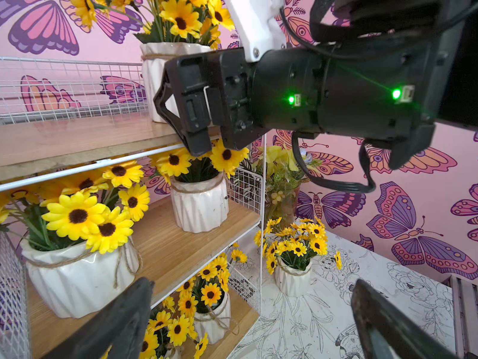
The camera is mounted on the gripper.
Q: How far from the tips of my gripper is the pot at 212,320 (centimeters)? Number only.
A: 35.2
